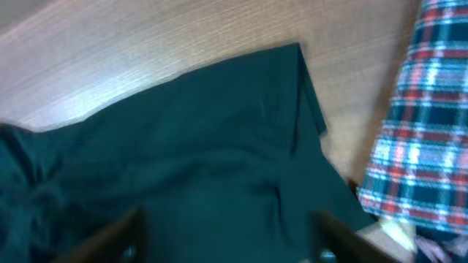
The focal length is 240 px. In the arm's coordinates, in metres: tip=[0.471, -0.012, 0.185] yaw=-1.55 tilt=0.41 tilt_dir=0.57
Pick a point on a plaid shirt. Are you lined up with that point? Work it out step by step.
Plaid shirt: at (413, 190)
Spot straight below the gripper: (268, 147)
Offset right in the picture ~ 0.138 m
Offset up in the picture ~ -0.031 m
Picture right, in the arm's axes = (cos(yaw), sin(yaw)) = (cos(-1.55), sin(-1.55)) = (0.021, -1.000)
Picture up, in the arm's axes = (-sin(yaw), cos(yaw)) = (1.000, 0.021)
Move = offset right * picture right + offset up * picture up = 0.138 * (0.021, -1.000) + (-0.031) * (1.000, 0.021) = (-0.028, -0.139) m
Goal = tip + move = (0.471, -0.012) + (-0.028, -0.139) = (0.443, -0.151) m
Distance to move = sqrt((-0.028)**2 + (-0.139)**2) = 0.142 m
Lined up (within 0.02 m)? 0.142 >= 0.02, so no
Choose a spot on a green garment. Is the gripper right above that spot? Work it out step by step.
Green garment: at (199, 153)
Spot straight below the gripper: (268, 147)
Offset right in the picture ~ -0.088 m
Offset up in the picture ~ -0.011 m
Picture right, in the arm's axes = (cos(yaw), sin(yaw)) = (cos(-1.55), sin(-1.55)) = (0.021, -1.000)
Picture up, in the arm's axes = (-sin(yaw), cos(yaw)) = (1.000, 0.021)
Move = offset right * picture right + offset up * picture up = -0.088 * (0.021, -1.000) + (-0.011) * (1.000, 0.021) = (-0.013, 0.088) m
Goal = tip + move = (0.471, -0.012) + (-0.013, 0.088) = (0.458, 0.076) m
Distance to move = sqrt((-0.013)**2 + 0.088**2) = 0.089 m
Lined up (within 0.02 m)? 0.089 >= 0.02, so no
